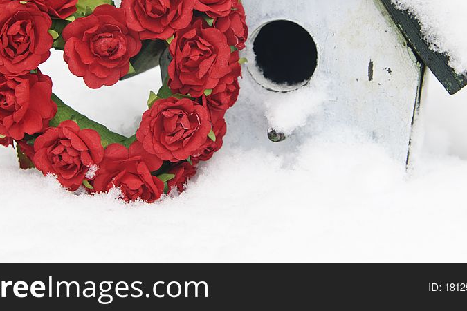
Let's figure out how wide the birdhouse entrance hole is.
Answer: Roughly 3.6cm.
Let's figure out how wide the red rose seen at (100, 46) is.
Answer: Roughly 3.8cm.
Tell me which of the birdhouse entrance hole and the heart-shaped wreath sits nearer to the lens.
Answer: The heart-shaped wreath.
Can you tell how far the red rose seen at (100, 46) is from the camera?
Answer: 45.1cm from the camera.
